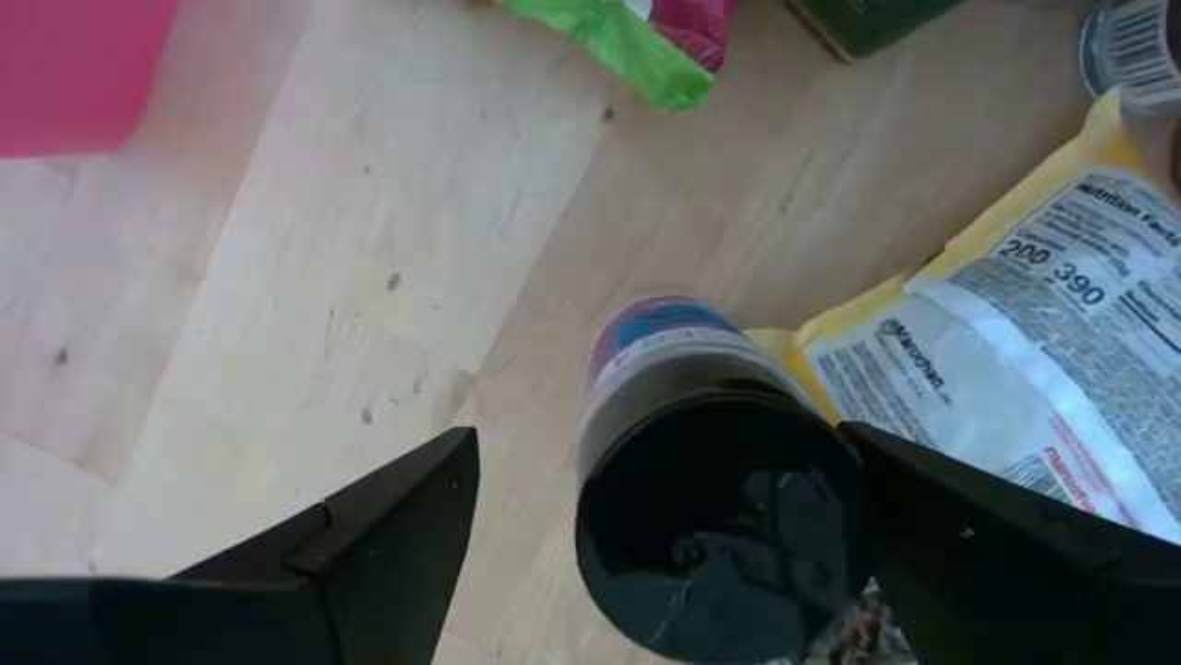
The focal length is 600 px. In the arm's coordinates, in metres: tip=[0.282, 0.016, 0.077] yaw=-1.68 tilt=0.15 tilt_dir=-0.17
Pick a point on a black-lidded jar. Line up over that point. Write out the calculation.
Black-lidded jar: pixel (711, 484)
Going straight down, the gripper lands at: (650, 442)
Gap right in the image ≈ 0.006 m
Gap up in the image ≈ 0.005 m (measured parallel to the ground, though from here the point appears below the landing spot)
Image right, in the arm's axes = (cos(yaw), sin(yaw)) = (cos(-1.68), sin(-1.68)) = (-0.109, -0.994)
Image up, in the arm's axes = (-sin(yaw), cos(yaw)) = (0.994, -0.109)
Move = gap right × image right + gap up × image up = 0.006 × (-0.109, -0.994) + 0.005 × (0.994, -0.109) = (0.004, -0.007) m
Target = tip + move = (0.282, 0.016) + (0.004, -0.007) = (0.286, 0.009) m
Length of the move = √(0.004² + (-0.007)²) = 0.008 m
Already lined up (within 0.02 m)? 0.008 < 0.02, so yes
